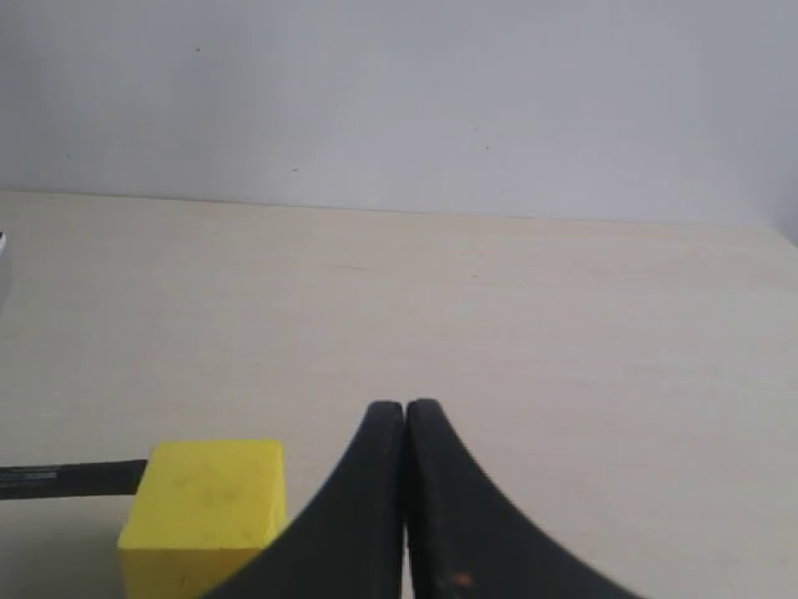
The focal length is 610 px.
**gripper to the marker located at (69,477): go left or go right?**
left

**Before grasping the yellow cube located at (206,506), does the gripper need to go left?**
yes

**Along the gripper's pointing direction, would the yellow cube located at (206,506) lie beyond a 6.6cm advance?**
yes

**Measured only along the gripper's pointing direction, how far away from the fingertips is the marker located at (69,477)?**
about 10.7cm

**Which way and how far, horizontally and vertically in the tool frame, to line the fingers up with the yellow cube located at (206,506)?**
left 7.2cm and down 8.8cm

